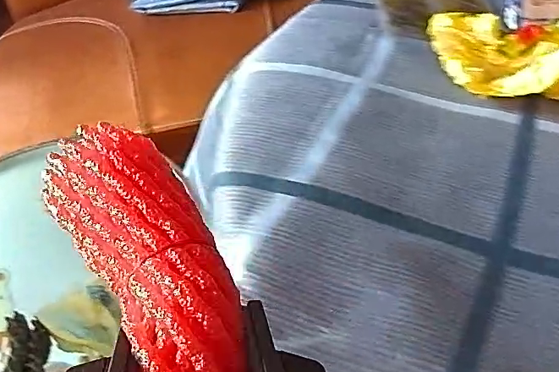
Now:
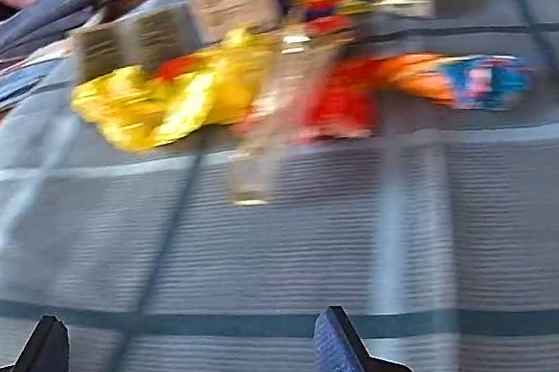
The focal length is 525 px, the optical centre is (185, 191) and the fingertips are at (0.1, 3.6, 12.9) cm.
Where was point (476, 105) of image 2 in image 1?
out of view
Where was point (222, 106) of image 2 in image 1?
out of view
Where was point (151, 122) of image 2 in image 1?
[492, 71]
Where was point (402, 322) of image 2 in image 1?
out of view
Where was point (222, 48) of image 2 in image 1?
out of view
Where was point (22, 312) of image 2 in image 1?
[377, 215]
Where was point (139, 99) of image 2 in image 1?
[493, 47]
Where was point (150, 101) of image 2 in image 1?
[500, 52]
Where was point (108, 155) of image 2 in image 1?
[440, 88]
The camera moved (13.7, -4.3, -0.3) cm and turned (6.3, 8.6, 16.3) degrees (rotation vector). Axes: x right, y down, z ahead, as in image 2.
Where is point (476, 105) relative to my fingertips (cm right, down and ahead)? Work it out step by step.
In image 1: out of view, so can't triangulate
Depth ≈ 23.3 cm
Right of the camera ≈ 14.7 cm
Down from the camera ≈ -4.3 cm
Offset = (right, down, depth) - fingertips = (14.7, -4.3, 23.3) - (0.1, 3.6, 12.9) = (14.6, -7.9, 10.4) cm
Would the fingertips close on that exact spot? no
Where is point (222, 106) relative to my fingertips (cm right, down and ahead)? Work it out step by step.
In image 1: out of view, so can't triangulate
Depth ≈ 27.4 cm
Right of the camera = (x - centre x) * depth / focal length = (222 - 185) * 27.4 / 525 = 1.9 cm
Down from the camera = (y - centre y) * depth / focal length = (106 - 191) * 27.4 / 525 = -4.4 cm
Offset = (right, down, depth) - fingertips = (1.9, -4.4, 27.4) - (0.1, 3.6, 12.9) = (1.8, -8.0, 14.5) cm
Would the fingertips close on that exact spot? no
